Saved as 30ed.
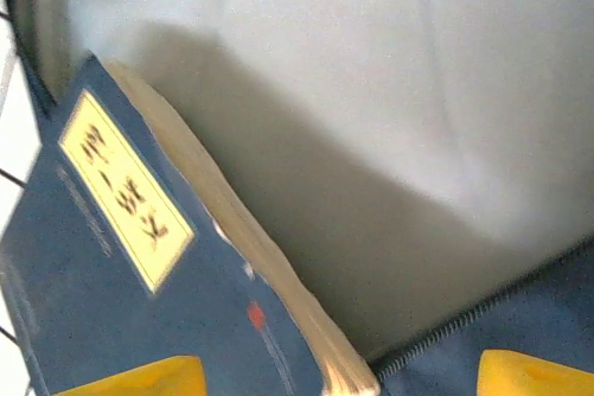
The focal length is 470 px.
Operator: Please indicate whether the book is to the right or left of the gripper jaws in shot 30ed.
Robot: Left.
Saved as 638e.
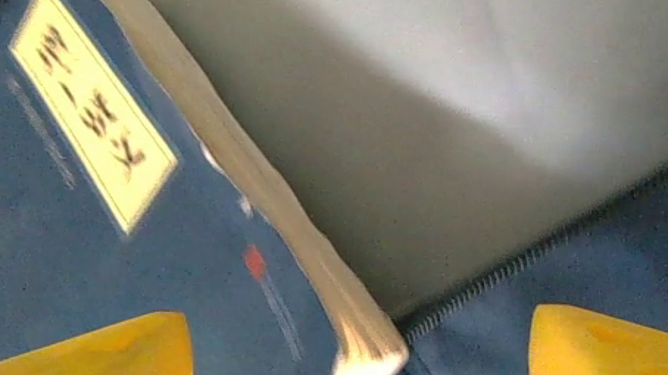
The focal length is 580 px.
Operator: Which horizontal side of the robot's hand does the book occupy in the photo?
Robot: Left.
